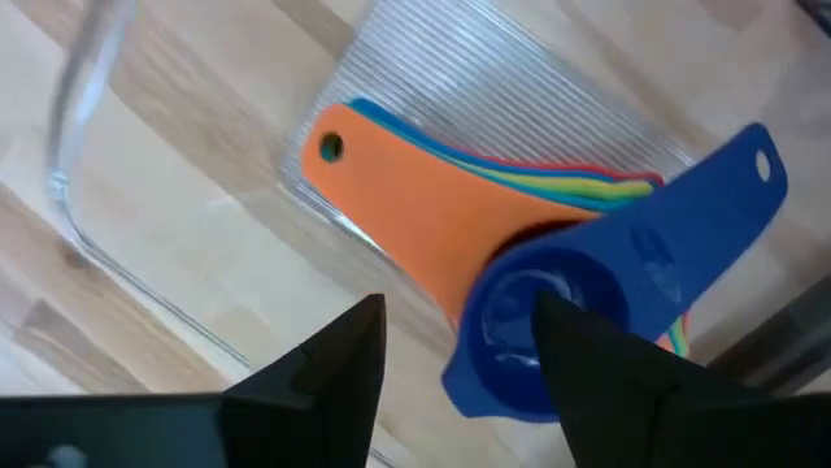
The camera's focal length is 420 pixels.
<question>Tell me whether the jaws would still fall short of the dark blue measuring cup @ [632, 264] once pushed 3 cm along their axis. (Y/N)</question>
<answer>N.</answer>
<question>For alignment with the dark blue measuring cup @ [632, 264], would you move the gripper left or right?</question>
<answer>right</answer>
